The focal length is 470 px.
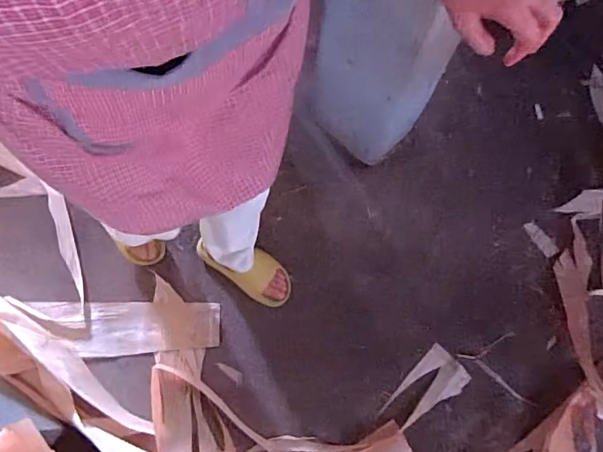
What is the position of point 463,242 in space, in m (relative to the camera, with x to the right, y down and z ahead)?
(0.436, 0.047, 1.311)

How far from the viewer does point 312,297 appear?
1.218 metres

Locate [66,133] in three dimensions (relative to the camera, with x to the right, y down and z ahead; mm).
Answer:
(-238, -94, 471)

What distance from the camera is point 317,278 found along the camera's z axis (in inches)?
48.81

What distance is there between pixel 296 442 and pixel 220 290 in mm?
401

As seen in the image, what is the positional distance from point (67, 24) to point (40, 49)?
0.027 meters

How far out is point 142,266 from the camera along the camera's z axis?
1.174 metres

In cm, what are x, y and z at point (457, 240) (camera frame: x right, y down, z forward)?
(41.9, 3.9, 131.2)

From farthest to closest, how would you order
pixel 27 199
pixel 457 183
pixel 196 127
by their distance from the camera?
1. pixel 457 183
2. pixel 27 199
3. pixel 196 127

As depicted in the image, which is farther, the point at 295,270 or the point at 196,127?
the point at 295,270

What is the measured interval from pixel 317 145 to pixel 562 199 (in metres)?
0.702

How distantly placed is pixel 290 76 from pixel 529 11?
0.891 ft

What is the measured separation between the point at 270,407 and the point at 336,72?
2.530 feet

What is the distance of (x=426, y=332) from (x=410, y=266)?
0.175 metres

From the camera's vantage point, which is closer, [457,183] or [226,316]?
[226,316]

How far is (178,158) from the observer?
621 millimetres

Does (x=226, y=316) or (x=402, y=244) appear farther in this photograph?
(x=402, y=244)

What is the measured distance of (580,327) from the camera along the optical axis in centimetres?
122.1

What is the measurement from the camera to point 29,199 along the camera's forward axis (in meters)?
1.223

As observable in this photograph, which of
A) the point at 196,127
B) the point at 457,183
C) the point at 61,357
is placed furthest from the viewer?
the point at 457,183

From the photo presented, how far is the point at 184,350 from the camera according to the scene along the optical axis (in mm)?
1116

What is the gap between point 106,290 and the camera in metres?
1.144

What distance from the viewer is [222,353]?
3.672 ft
